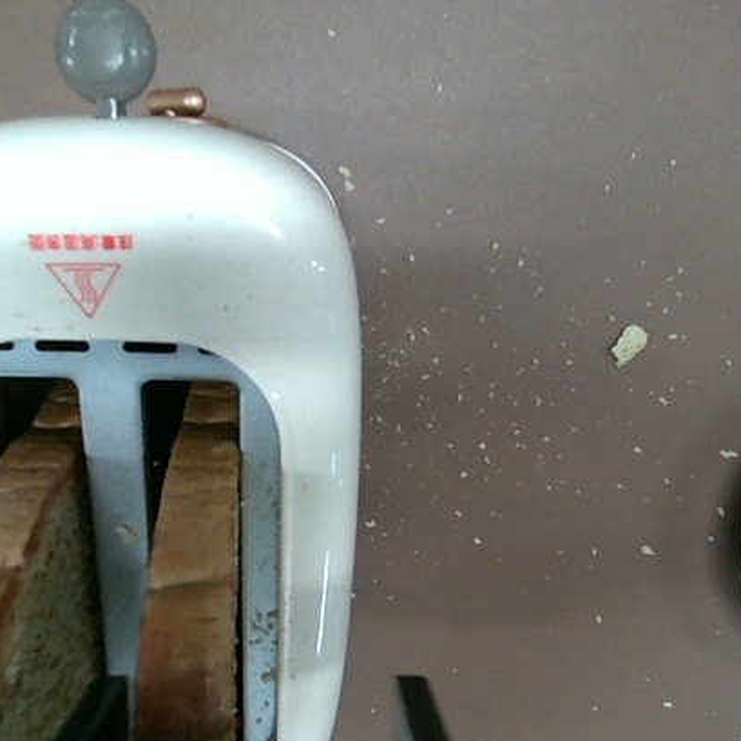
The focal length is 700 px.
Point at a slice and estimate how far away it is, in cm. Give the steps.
Location: (183, 683)
Edges: (143, 626), (234, 627)
Span in pixels = √((234 − 143)² + (627 − 626)²) = 91 px
Real span ≈ 1.7 cm
Distance = focal length × real span / span in pixels = 700 × 1.7 / 91 = 13.1 cm
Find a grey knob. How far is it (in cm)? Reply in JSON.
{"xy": [104, 46], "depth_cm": 16.5}
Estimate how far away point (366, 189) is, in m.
0.312
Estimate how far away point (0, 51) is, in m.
0.290
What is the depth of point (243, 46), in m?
0.291
